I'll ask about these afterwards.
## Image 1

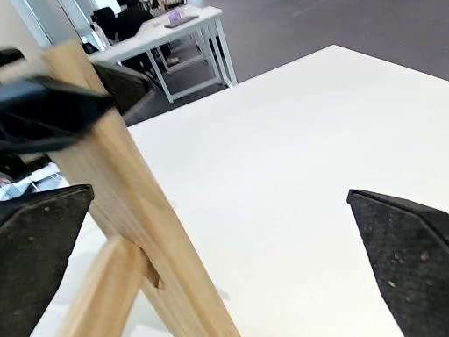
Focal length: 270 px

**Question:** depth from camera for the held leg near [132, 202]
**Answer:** 11.2 cm

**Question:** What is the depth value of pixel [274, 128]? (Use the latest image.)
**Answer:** 45.2 cm

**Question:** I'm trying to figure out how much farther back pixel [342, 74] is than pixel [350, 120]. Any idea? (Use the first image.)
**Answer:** 12.2 cm

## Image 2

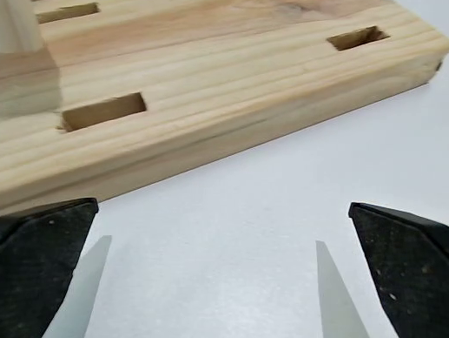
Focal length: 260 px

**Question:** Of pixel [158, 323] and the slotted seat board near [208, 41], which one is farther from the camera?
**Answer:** the slotted seat board near [208, 41]

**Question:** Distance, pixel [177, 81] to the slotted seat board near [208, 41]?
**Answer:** 3.9 cm

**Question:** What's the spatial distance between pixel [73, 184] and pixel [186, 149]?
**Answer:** 5.2 cm

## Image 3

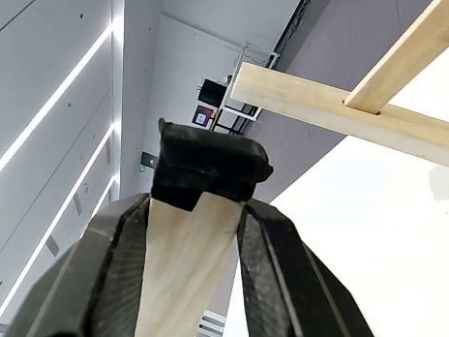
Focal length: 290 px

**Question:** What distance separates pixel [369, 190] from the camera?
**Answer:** 41.4 cm

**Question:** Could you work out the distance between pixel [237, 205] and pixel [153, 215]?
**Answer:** 2.7 cm

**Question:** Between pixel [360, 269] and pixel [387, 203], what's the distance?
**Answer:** 8.6 cm

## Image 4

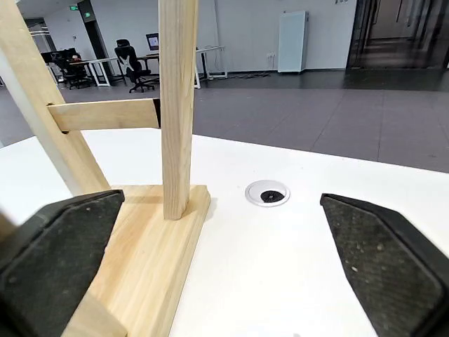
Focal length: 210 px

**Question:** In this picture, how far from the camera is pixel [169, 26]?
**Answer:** 15.0 cm

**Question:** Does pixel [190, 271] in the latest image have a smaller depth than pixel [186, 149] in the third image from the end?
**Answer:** no

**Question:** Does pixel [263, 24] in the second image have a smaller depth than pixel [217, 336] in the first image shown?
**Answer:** no

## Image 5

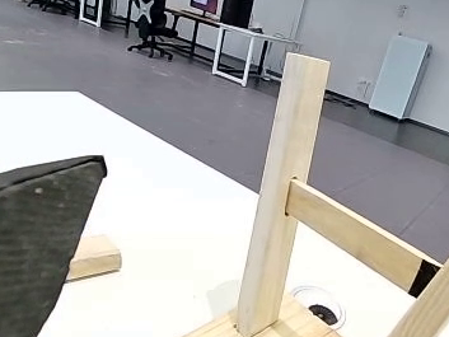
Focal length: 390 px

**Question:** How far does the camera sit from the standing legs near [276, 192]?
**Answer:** 28.0 cm

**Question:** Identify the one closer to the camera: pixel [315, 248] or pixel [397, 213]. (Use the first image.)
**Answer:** pixel [397, 213]

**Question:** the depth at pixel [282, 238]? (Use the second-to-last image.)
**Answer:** 21.7 cm

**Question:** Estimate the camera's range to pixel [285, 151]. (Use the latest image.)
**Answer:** 27.0 cm

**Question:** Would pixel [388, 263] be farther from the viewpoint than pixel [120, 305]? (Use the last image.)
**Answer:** no

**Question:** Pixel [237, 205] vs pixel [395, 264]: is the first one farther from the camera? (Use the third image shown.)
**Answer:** no

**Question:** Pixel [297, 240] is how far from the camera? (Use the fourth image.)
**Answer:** 21.4 cm

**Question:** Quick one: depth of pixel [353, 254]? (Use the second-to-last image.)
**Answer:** 7.6 cm

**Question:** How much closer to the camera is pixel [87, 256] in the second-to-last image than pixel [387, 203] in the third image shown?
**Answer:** 30.1 cm

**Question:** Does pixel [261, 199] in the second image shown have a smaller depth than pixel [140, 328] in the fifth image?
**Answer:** yes

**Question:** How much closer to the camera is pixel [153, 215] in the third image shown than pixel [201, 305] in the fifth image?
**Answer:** 25.9 cm

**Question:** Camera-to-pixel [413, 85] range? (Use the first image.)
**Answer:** 41.8 cm

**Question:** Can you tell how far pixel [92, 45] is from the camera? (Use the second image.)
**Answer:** 15.6 cm

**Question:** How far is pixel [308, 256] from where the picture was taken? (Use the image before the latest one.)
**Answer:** 19.8 cm

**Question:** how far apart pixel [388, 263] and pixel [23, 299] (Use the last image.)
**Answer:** 21.2 cm

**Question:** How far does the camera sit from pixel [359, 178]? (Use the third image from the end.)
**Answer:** 44.9 cm

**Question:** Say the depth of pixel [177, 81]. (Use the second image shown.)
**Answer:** 14.2 cm

